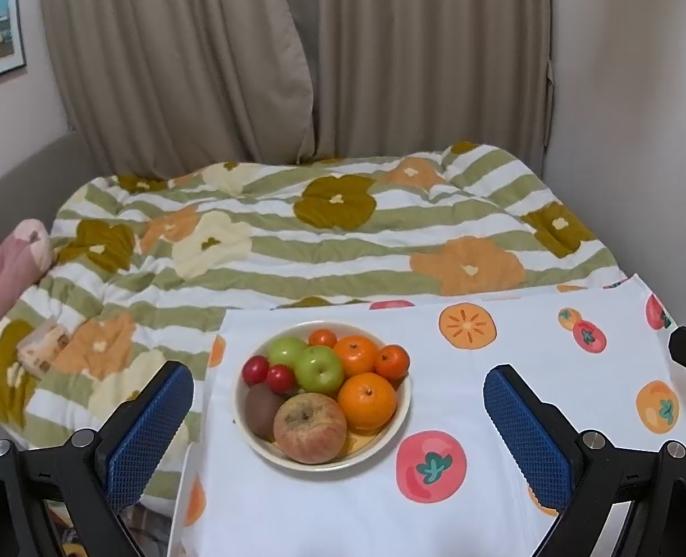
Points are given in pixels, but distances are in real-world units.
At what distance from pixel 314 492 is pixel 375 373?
0.148 metres

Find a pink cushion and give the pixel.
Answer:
(7,273)

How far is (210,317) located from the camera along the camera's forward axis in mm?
762

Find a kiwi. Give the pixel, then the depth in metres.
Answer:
(261, 410), 0.338 metres

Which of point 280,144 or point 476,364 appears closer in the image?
point 476,364

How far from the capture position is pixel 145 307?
2.605ft

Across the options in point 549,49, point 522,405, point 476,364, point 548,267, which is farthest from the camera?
point 549,49

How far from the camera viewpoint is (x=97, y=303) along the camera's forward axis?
0.779m

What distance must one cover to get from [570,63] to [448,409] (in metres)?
1.374

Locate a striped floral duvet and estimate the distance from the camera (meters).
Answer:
[342,236], 0.940 meters

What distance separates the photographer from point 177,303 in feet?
2.656

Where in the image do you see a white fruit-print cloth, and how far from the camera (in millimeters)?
(342, 528), 269 millimeters

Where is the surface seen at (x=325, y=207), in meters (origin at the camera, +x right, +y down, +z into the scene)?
(-0.051, -0.215, 1.026)

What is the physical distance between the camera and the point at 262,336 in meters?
0.469

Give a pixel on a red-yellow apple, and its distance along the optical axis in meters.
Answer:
[310, 426], 0.289 meters

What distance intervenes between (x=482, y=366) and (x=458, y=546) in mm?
226

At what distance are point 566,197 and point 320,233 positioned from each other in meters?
1.055

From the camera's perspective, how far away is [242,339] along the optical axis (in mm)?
465

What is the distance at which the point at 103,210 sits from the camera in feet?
3.325

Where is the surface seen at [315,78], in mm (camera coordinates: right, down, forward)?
(-101, -733, 1114)

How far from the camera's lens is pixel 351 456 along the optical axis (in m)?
0.308

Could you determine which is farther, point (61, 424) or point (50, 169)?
point (50, 169)
